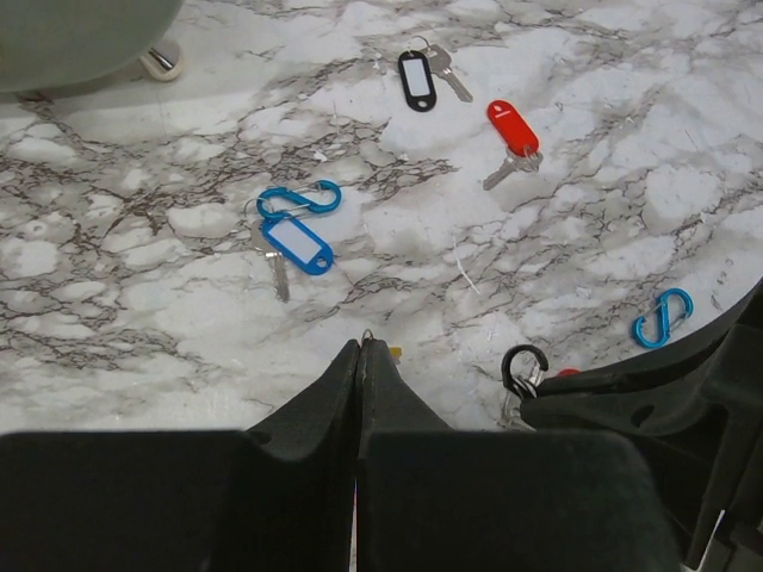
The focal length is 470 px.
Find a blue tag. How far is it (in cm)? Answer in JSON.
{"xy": [301, 244], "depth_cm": 27.9}
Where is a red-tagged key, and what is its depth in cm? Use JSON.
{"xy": [507, 119], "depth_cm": 33.2}
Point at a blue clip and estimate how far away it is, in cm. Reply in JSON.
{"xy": [324, 185], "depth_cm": 29.1}
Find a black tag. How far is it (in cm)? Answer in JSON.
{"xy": [411, 62], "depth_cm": 33.1}
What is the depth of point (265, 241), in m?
0.278
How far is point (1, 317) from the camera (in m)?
0.244
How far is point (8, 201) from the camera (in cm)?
26.1
